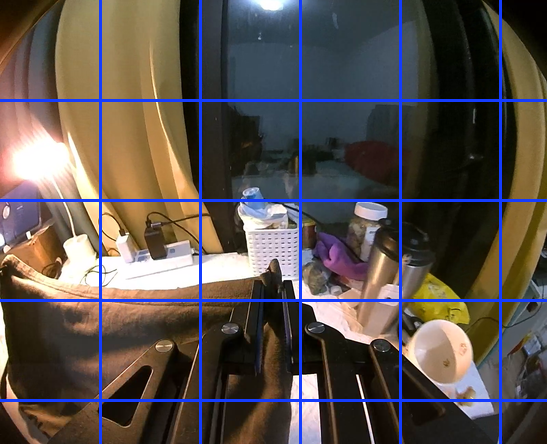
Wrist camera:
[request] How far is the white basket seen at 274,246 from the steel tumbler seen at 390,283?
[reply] 204 millimeters
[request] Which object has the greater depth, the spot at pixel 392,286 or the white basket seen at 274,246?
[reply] the white basket seen at 274,246
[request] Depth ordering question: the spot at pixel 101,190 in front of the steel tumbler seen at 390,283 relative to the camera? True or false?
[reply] false
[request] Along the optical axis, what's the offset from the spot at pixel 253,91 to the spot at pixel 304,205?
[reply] 163 millimeters
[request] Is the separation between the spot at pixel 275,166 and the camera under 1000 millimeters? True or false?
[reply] true
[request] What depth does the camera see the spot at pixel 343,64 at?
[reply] 370 millimeters
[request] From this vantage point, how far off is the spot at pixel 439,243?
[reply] 604 millimeters
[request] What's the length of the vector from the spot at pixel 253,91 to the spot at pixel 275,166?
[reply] 178 millimeters
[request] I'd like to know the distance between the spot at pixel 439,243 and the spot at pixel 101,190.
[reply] 1035 millimeters
